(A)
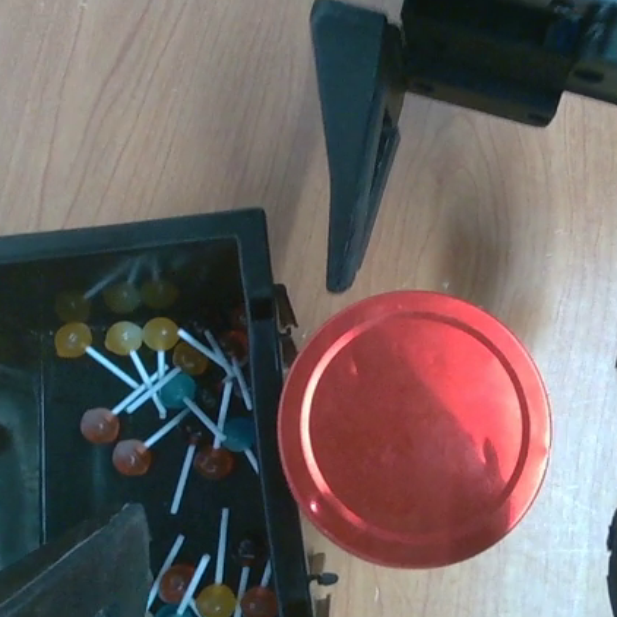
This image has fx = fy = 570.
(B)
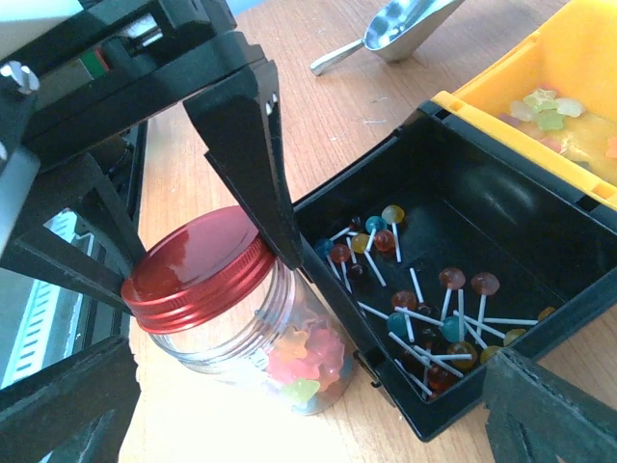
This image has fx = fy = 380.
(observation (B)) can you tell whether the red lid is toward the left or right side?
left
